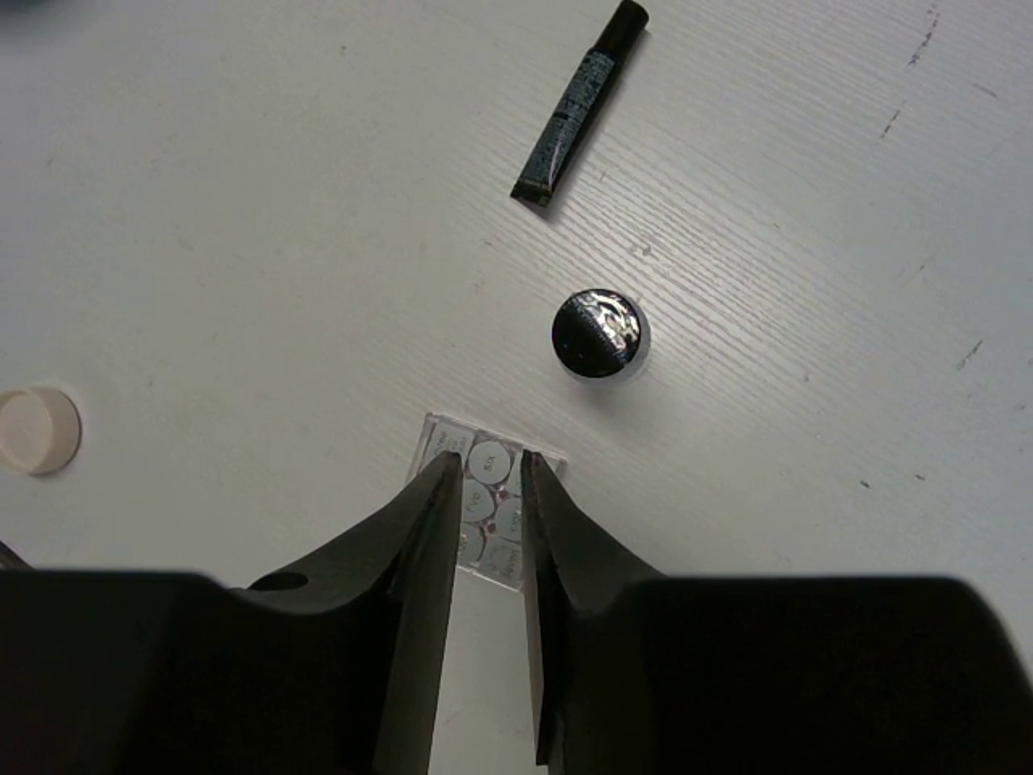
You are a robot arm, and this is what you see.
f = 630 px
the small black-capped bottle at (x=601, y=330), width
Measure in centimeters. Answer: The real-world width of the small black-capped bottle at (x=601, y=330) is close to 3.2 cm.
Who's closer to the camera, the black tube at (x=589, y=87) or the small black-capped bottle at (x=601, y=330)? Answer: Measured from the camera, the closer of the black tube at (x=589, y=87) and the small black-capped bottle at (x=601, y=330) is the small black-capped bottle.
